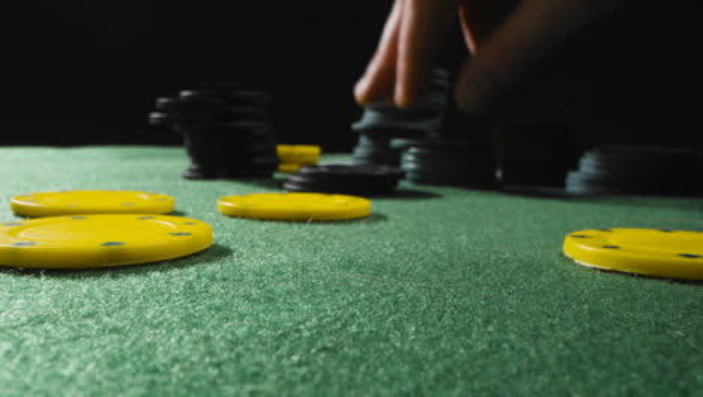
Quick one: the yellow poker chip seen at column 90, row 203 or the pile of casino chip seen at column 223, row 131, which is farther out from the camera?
pile of casino chip
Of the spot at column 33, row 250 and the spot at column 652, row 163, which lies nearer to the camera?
spot at column 33, row 250
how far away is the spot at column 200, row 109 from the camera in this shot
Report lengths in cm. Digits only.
31.0
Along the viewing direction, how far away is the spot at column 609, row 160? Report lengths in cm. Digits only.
32.2
